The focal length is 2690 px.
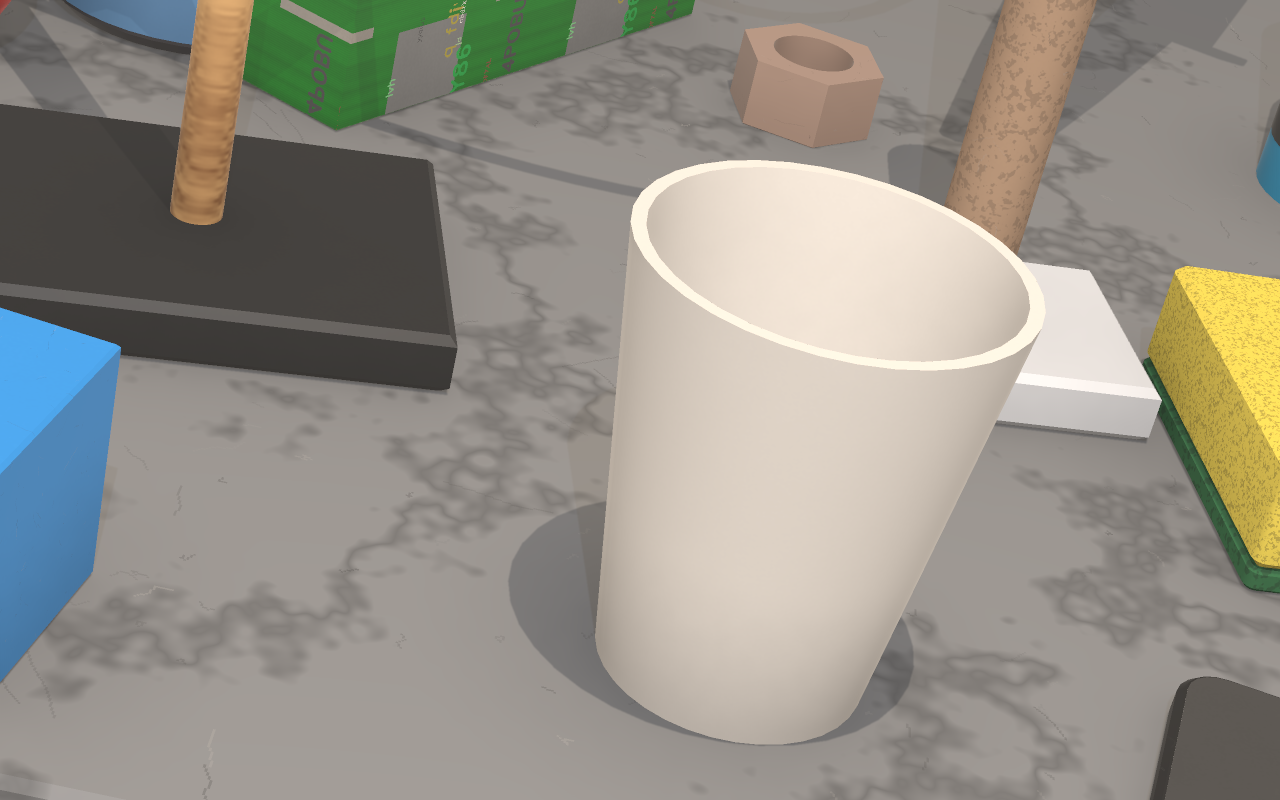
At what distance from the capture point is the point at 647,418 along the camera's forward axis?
502 millimetres

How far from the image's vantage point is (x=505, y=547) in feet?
1.876

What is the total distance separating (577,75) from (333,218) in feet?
0.530

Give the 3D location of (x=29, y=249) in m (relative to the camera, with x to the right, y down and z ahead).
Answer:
(-0.138, -0.034, 0.608)

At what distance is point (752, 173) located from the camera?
0.535 meters

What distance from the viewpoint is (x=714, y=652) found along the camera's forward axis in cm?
51.7

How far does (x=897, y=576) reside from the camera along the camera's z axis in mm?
514

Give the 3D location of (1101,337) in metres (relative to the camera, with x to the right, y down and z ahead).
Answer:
(0.117, -0.016, 0.683)

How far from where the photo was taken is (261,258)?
0.627 m

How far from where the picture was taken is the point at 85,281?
601mm

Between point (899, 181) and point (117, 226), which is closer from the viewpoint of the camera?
point (117, 226)

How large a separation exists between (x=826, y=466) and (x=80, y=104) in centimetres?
30.2

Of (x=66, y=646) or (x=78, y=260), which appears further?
(x=78, y=260)

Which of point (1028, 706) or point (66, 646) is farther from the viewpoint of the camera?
point (1028, 706)

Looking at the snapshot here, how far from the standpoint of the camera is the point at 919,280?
0.540 metres

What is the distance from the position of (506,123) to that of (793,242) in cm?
22.6

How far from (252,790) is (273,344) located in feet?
0.483
